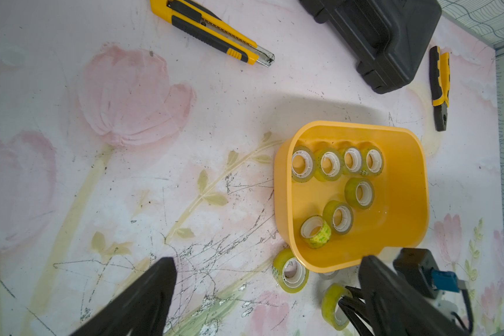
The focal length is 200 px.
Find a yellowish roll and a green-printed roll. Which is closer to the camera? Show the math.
Yellowish roll: at (315, 229), depth: about 27.8 cm
Green-printed roll: at (359, 189), depth: about 32.2 cm
Compare the depths: 27.8 < 32.2
Closer: yellowish roll
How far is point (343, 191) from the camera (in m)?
0.317
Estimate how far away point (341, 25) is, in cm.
29.6
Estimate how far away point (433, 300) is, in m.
0.188
